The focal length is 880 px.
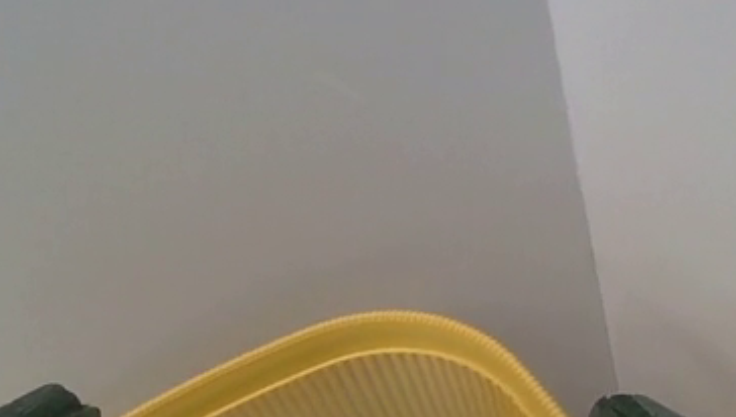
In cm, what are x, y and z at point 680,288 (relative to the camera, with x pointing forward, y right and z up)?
(38.4, 13.7, -3.6)

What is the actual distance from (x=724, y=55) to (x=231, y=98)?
180 millimetres

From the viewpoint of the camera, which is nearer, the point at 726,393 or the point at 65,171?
the point at 65,171

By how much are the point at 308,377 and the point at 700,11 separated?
204mm

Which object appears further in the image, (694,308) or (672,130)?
(694,308)

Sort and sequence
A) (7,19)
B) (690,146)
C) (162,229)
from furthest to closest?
1. (162,229)
2. (690,146)
3. (7,19)

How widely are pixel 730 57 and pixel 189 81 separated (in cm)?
19.4

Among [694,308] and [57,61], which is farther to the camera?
[694,308]

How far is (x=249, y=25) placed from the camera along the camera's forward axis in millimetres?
336

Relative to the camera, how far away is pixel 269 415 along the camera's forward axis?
37.0cm

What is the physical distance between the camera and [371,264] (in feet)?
1.35

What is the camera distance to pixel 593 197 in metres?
0.42

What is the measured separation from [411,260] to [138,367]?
13.8 cm

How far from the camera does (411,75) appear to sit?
1.218ft

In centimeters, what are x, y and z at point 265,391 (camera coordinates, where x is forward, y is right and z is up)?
(36.3, -4.3, -7.8)

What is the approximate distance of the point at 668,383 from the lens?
0.43 metres

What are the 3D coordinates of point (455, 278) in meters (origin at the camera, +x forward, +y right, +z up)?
(0.433, 0.043, -0.035)

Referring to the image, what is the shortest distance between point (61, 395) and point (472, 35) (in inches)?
10.72

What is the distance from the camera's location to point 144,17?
322 mm

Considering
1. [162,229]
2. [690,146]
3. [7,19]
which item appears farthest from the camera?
[162,229]

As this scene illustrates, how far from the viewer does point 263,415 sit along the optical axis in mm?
369

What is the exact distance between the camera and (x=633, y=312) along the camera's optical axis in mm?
436

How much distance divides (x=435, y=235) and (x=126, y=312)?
14.7 cm
